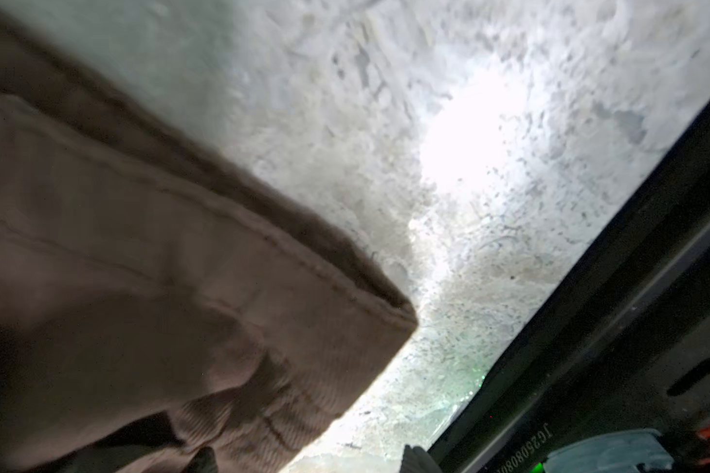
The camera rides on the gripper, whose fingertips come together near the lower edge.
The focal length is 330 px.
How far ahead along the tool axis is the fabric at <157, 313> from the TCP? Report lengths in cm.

2.2 centimeters.

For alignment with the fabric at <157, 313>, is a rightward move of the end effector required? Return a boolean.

False

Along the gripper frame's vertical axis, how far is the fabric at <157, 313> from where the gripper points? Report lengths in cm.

Up 3.4 centimeters.

